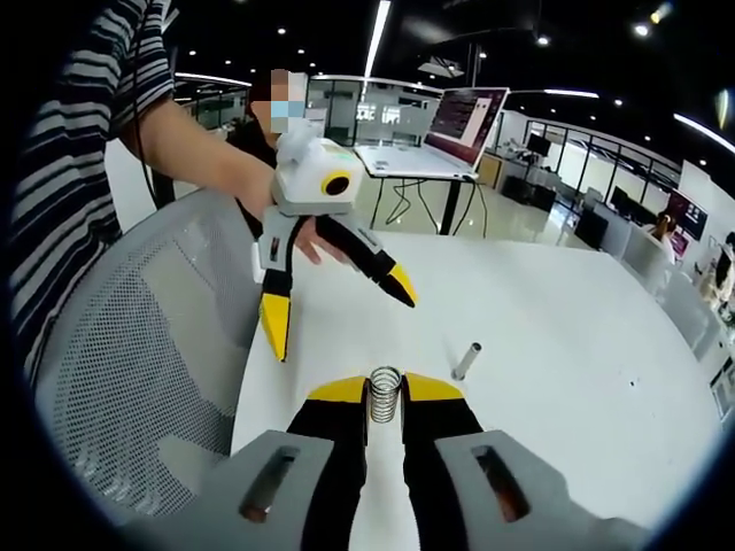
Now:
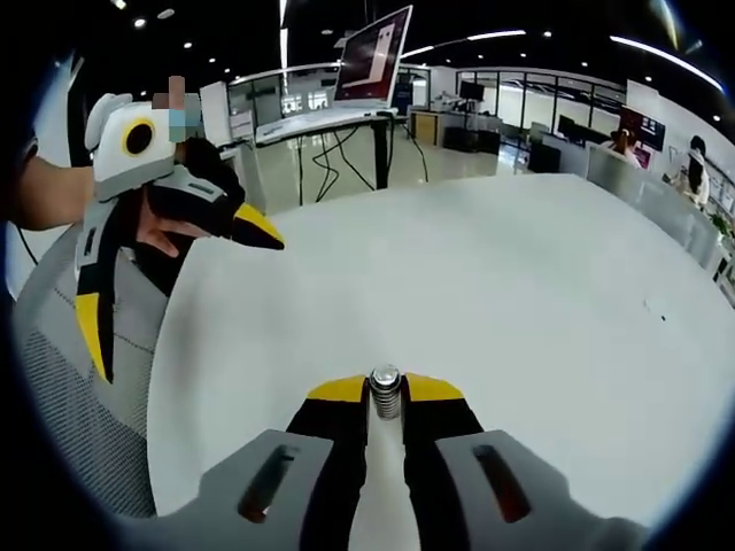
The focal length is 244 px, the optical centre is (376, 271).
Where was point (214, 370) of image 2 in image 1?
[325, 336]
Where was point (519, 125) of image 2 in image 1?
[576, 187]
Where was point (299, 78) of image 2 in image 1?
[378, 90]
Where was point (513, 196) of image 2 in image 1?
[547, 266]
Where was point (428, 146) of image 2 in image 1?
[487, 188]
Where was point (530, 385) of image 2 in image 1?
[521, 390]
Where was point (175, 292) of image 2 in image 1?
hidden
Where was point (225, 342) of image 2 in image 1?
[335, 319]
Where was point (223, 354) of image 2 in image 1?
[333, 327]
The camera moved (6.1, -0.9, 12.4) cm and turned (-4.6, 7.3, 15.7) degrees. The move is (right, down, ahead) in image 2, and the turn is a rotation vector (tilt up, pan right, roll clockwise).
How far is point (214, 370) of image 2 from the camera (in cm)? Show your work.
In image 1: (325, 336)
Lens distortion: too large to triangulate
Estimated depth ≈ 16.3 cm
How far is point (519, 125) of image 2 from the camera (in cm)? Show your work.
In image 1: (576, 187)
Lens distortion: too large to triangulate
Estimated depth ≈ 365.0 cm
